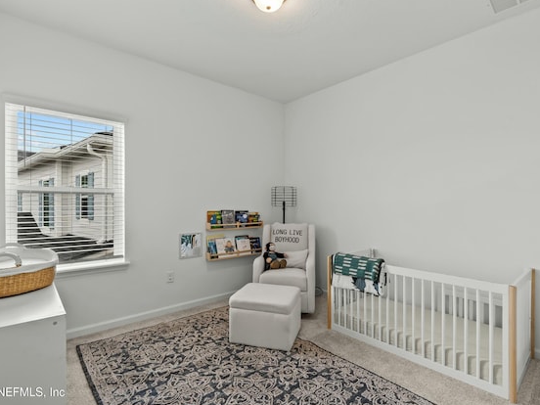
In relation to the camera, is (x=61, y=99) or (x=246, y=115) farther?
(x=246, y=115)

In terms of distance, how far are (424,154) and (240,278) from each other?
2503 mm

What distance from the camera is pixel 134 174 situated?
297 cm

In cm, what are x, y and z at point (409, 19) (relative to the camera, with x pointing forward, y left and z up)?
(237, -109, 144)

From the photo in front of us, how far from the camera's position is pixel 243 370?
2.12 m

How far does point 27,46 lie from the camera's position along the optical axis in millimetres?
2421

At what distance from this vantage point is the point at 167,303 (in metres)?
3.20

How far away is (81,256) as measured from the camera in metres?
2.77

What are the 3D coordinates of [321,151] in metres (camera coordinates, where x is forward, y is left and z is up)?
(3.84, -0.65, 0.65)

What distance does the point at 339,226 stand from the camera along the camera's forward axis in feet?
11.9

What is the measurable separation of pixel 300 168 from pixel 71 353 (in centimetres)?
309

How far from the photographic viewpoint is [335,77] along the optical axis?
346cm

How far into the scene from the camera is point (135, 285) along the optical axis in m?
2.98

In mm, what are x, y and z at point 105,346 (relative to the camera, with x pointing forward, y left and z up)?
(2447, 1325, -1161)

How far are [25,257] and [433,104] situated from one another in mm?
3370

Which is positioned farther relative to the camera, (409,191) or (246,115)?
(246,115)

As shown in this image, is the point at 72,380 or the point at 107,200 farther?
the point at 107,200

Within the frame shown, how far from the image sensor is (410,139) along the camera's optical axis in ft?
9.75

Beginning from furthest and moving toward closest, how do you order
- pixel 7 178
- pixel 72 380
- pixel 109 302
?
pixel 109 302 > pixel 7 178 > pixel 72 380

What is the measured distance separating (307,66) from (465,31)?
1.40 m

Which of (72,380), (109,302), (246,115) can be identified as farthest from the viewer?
(246,115)

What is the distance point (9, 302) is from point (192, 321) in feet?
5.84

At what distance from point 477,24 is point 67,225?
3835 millimetres
